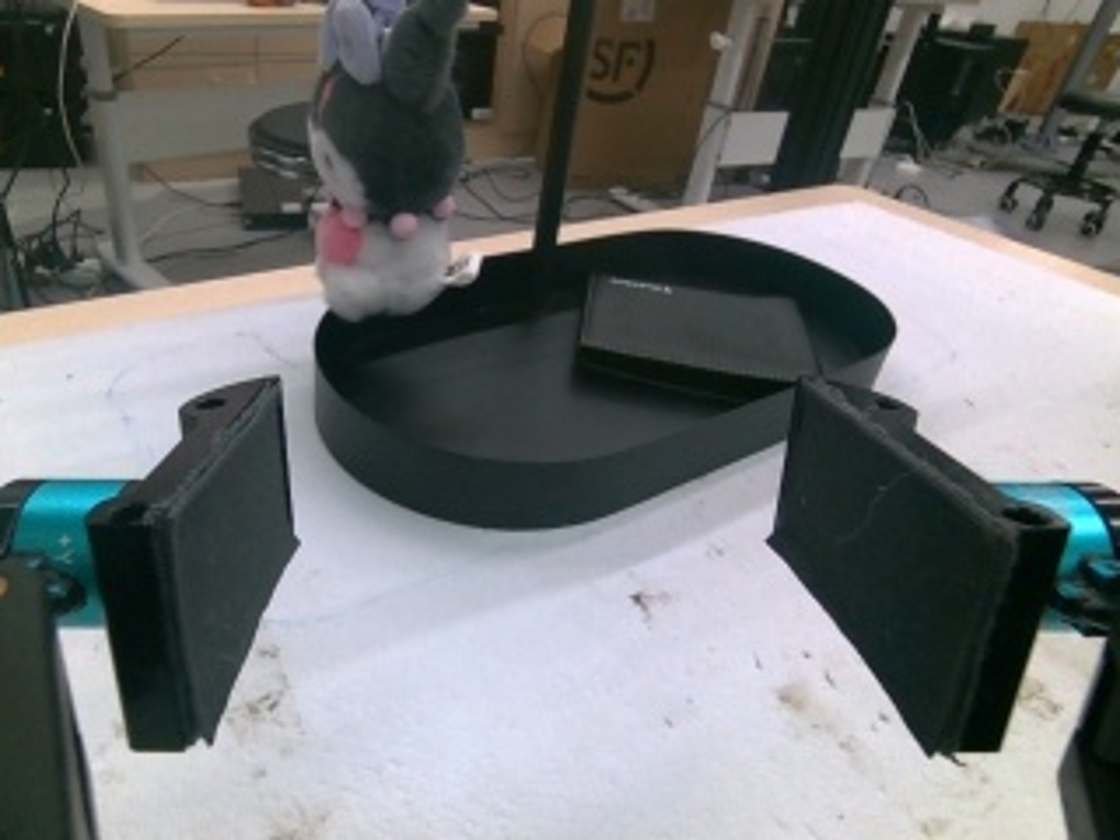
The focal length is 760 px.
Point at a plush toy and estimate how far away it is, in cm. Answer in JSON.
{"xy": [383, 110], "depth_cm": 27.6}
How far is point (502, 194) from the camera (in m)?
2.564
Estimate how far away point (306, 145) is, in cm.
104.7
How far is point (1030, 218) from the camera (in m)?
2.890
